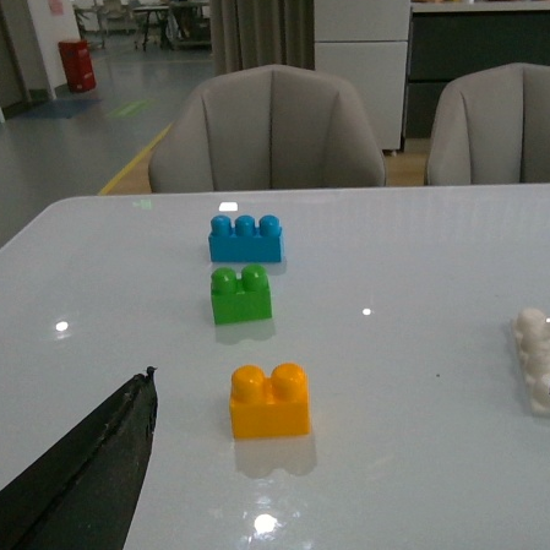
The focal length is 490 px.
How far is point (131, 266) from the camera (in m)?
0.66
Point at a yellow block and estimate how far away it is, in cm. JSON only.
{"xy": [270, 401], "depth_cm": 38.5}
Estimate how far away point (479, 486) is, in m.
0.36
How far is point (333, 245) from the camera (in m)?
0.70
